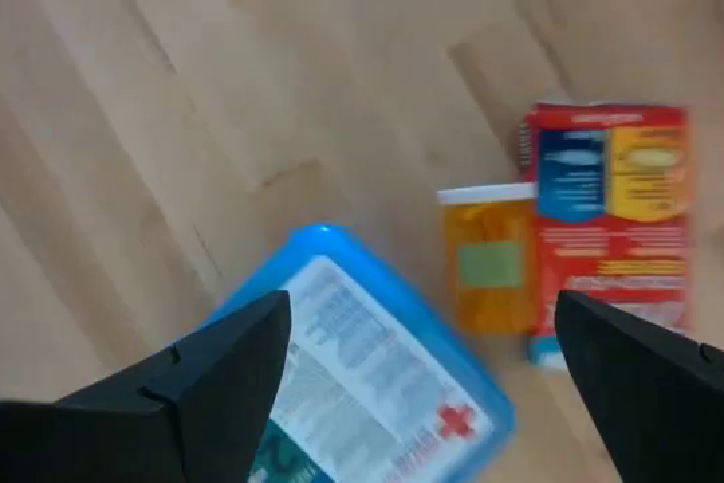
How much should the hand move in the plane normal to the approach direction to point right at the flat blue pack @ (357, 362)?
Left 2.7 centimetres, down 6.8 centimetres
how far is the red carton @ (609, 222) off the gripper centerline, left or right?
Right 9.8 centimetres
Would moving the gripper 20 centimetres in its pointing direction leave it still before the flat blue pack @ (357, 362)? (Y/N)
N
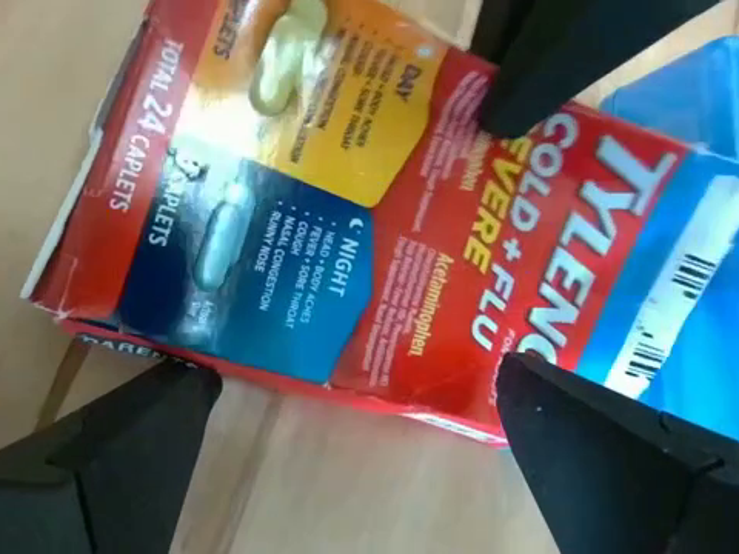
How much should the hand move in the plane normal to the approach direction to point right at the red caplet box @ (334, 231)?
Left 0.5 centimetres, up 3.2 centimetres
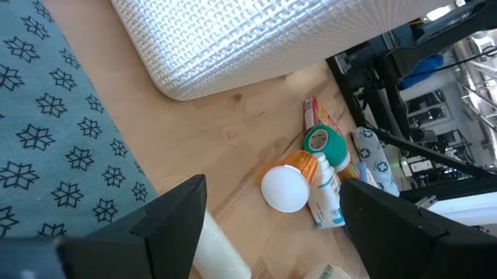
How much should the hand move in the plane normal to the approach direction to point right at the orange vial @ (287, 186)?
Right 1.9 centimetres, down 4.6 centimetres
